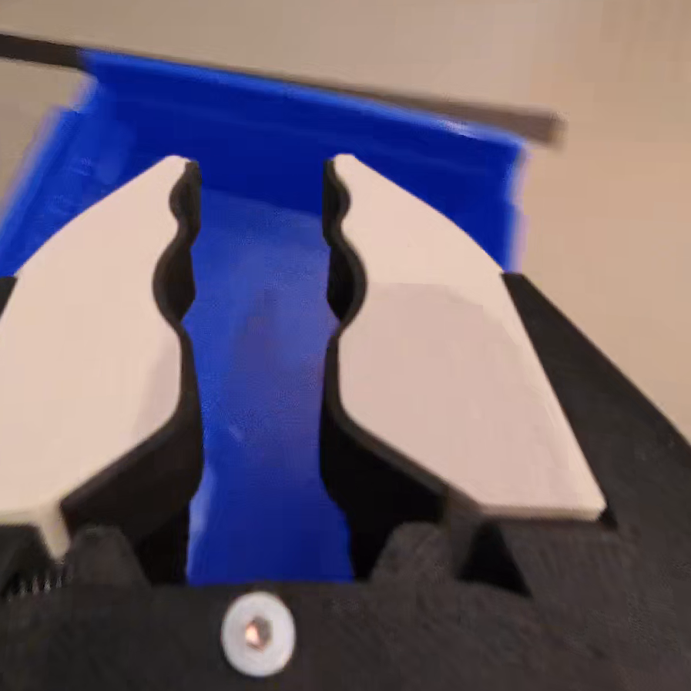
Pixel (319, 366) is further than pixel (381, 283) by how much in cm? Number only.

24.9

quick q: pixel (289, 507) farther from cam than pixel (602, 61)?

Nope.

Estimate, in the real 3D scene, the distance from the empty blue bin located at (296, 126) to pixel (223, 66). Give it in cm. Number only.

14.4

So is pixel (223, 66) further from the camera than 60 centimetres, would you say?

Nope.

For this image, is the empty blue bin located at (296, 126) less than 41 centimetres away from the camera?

Yep.

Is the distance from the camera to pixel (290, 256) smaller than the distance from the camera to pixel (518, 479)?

Nope.

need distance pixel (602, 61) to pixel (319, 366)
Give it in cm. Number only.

27.6

